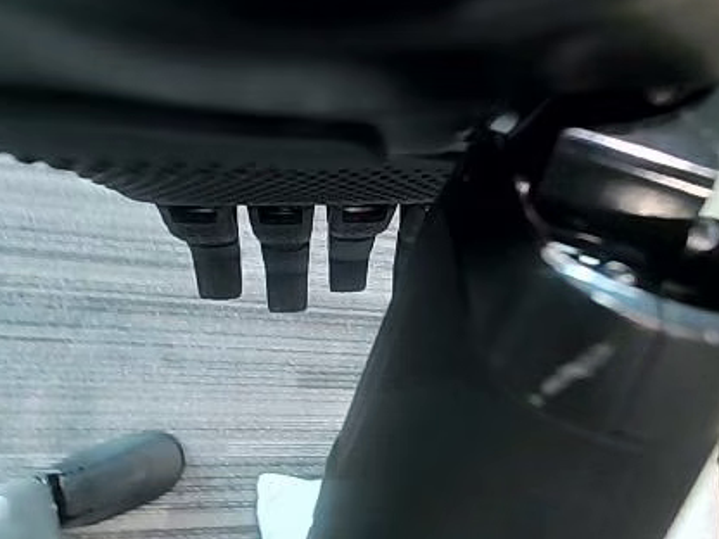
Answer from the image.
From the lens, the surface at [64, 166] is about 2.8 in away.
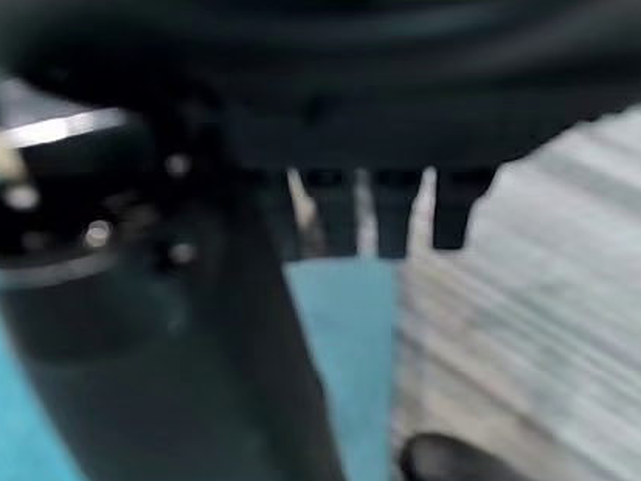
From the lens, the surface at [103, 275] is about 2.5 in away.
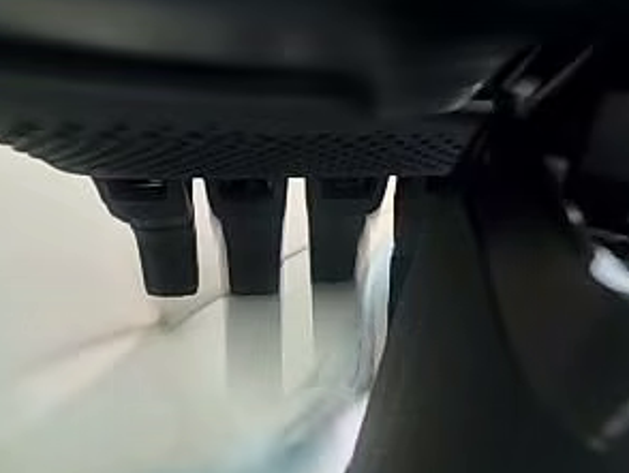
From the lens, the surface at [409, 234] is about 3.9 in away.
